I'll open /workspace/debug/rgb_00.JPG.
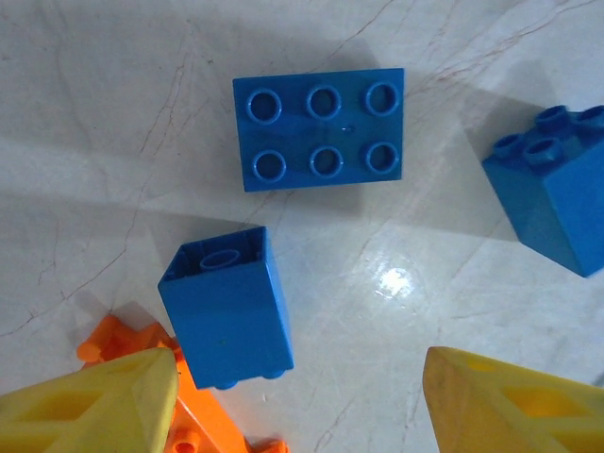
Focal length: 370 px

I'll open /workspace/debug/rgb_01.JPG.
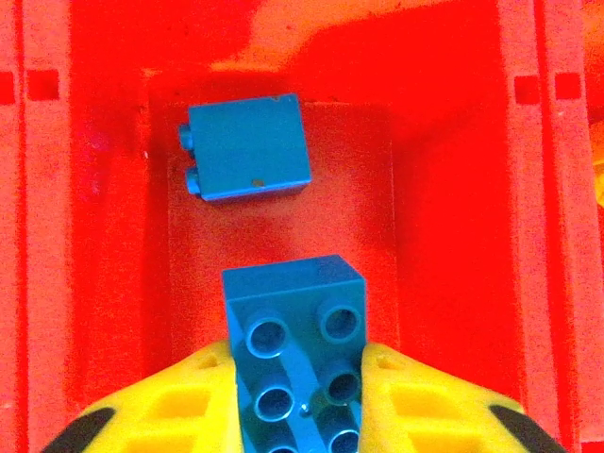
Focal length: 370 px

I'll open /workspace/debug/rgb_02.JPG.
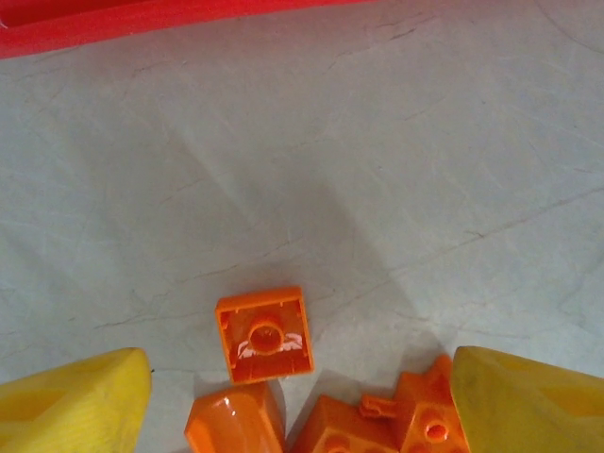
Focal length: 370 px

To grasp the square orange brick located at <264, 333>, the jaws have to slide left.
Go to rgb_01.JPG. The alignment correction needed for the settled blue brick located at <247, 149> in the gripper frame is 1.7 cm to the left and 4.1 cm up.
